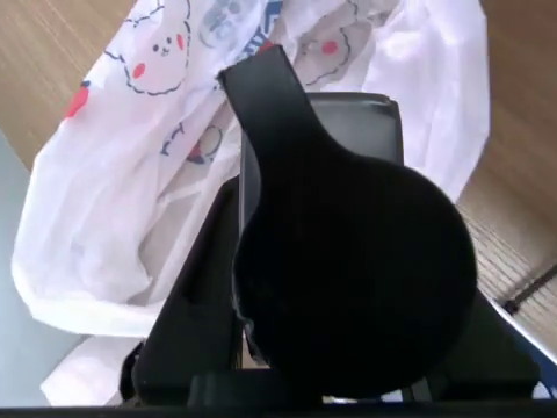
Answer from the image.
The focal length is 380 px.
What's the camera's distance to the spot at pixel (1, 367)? 1.182 m
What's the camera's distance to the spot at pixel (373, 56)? 0.282 m
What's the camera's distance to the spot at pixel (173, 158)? 0.298 m
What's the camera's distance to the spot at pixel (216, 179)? 0.307 m
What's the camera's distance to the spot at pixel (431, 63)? 0.231 m
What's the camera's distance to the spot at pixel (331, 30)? 0.290 m
